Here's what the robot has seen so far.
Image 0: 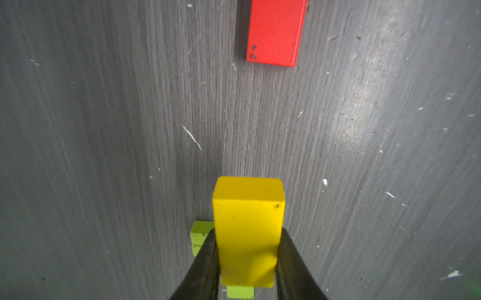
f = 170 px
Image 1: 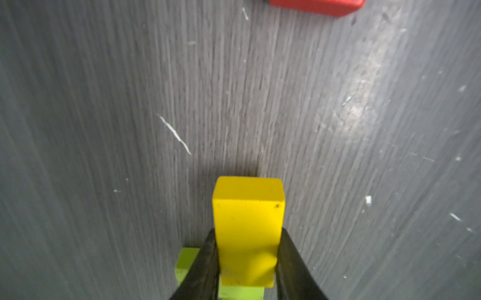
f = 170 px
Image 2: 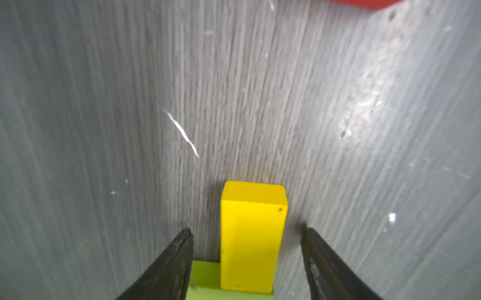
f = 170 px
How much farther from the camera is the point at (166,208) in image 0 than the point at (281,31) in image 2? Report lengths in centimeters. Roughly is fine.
10 cm.

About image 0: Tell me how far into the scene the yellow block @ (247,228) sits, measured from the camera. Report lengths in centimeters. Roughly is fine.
Around 7 cm.

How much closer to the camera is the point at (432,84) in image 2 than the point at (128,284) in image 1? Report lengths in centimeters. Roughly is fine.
8 cm.

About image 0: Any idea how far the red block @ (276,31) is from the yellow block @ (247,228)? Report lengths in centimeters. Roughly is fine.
Around 10 cm.

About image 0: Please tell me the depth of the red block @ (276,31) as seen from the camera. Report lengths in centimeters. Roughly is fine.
Around 9 cm.

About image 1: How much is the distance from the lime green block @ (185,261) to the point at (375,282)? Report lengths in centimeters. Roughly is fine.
Around 15 cm.

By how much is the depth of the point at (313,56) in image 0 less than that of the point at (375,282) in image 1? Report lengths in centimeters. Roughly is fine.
2 cm.

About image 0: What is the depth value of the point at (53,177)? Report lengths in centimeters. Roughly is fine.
Around 16 cm.

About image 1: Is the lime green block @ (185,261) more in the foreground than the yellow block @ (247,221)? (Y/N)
N.

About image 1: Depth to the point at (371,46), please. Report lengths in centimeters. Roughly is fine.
Around 7 cm.

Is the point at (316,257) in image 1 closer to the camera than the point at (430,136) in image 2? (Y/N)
N.

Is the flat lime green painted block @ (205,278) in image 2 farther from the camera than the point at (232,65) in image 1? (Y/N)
Y.

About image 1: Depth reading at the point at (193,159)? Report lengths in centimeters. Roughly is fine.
Around 9 cm.

